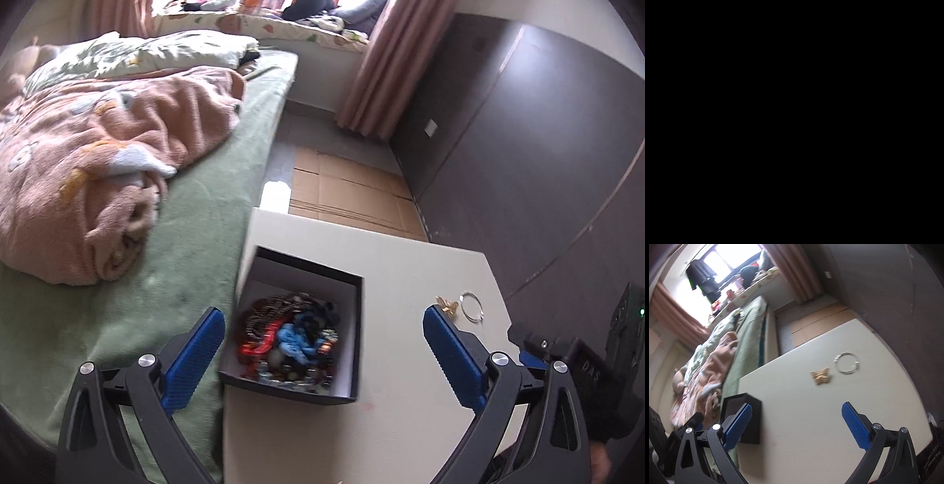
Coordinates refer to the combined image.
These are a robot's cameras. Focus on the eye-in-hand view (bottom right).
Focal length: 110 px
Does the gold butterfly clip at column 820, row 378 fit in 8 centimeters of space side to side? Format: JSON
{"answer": true}
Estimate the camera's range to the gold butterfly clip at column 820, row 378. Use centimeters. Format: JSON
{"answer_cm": 23.6}
